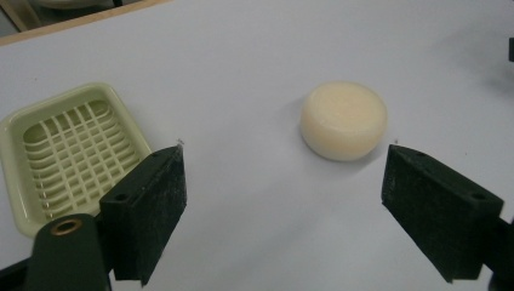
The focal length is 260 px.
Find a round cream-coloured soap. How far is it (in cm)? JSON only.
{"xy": [343, 120], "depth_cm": 19.4}
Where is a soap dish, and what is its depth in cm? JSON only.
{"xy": [74, 144], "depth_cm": 20.1}
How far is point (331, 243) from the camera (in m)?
0.17
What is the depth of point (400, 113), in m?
0.24
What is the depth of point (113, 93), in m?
0.21
